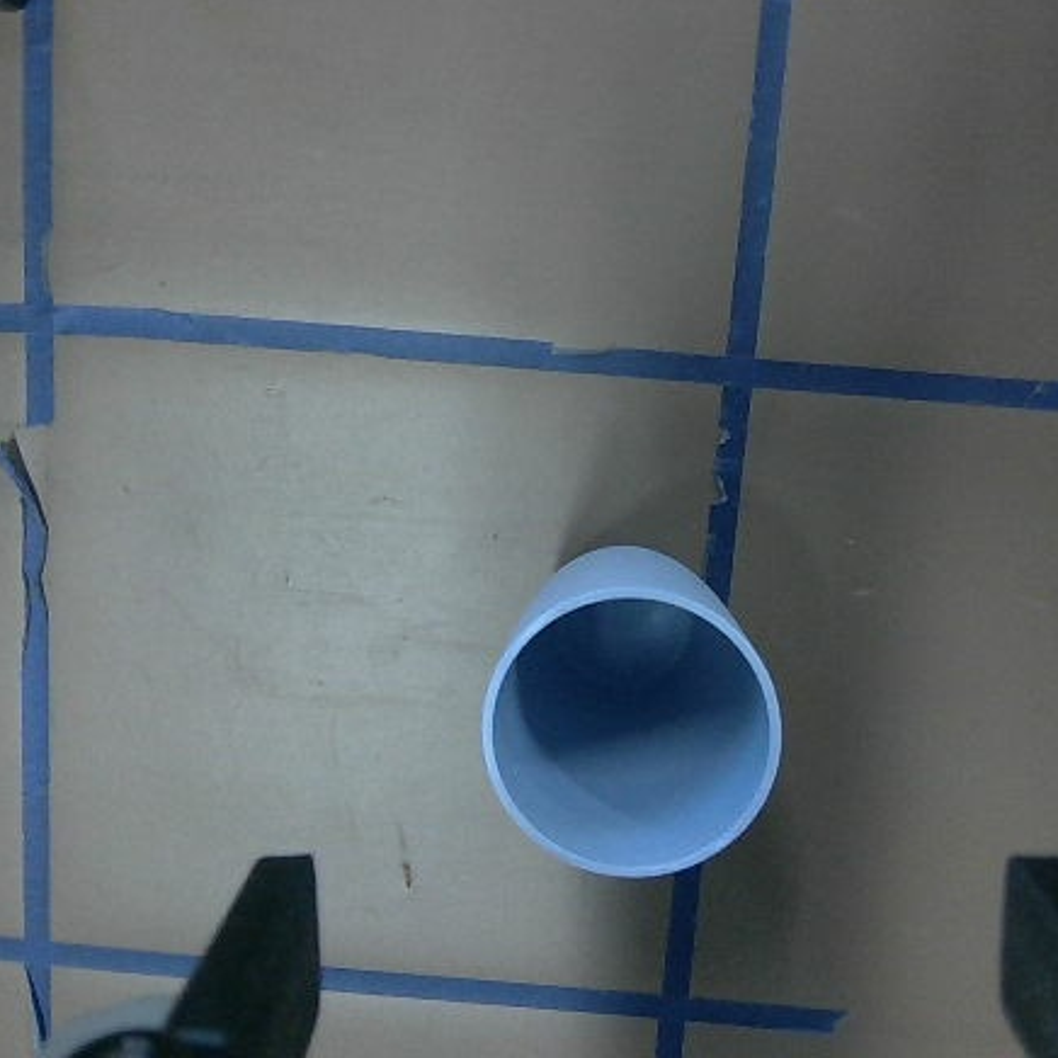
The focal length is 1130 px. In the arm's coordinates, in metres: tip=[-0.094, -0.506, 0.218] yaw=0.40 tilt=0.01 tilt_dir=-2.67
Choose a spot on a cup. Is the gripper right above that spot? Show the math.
Cup: pixel (632, 707)
Where the gripper would land: (615, 566)
Gap right in the picture ≈ 0.005 m
Gap up in the picture ≈ -0.048 m
Picture right, in the arm's axes = (cos(yaw), sin(yaw)) = (cos(0.40), sin(0.40)) = (0.921, 0.389)
Picture up, in the arm's axes = (-sin(yaw), cos(yaw)) = (-0.389, 0.921)
Move = gap right × picture right + gap up × picture up = 0.005 × (0.921, 0.389) + (-0.048) × (-0.389, 0.921) = (0.023, -0.042) m
New position = tip + move = (-0.094, -0.506) + (0.023, -0.042) = (-0.071, -0.548) m
Distance to move = √(0.023² + (-0.042)²) = 0.048 m
Lined up (within 0.02 m)? 0.048 ≥ 0.02, so no
